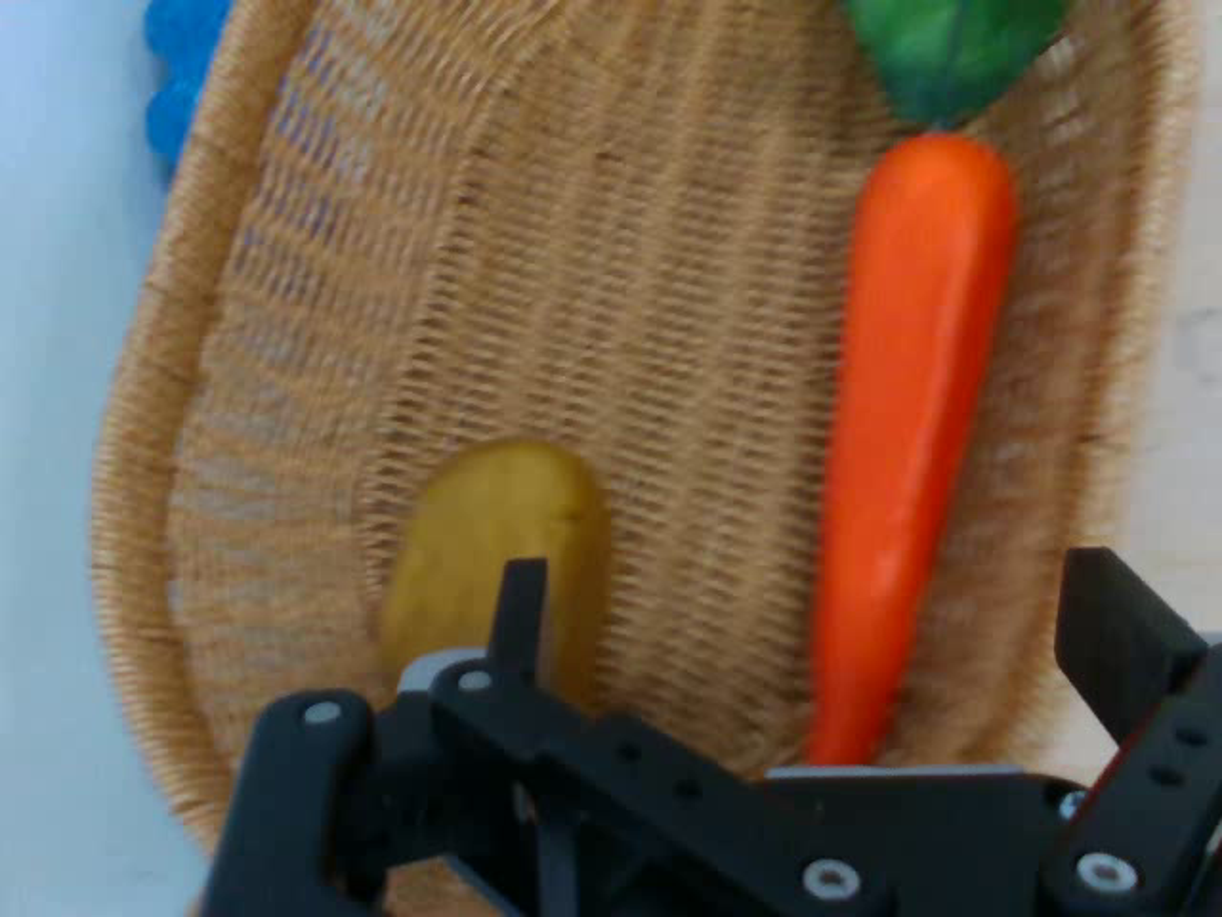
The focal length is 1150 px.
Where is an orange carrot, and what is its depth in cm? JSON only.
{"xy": [915, 411], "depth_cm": 29.8}
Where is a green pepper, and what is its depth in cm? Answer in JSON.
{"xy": [949, 44], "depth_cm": 30.5}
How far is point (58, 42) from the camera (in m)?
0.496
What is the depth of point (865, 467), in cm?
29.9
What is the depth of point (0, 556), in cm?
42.6
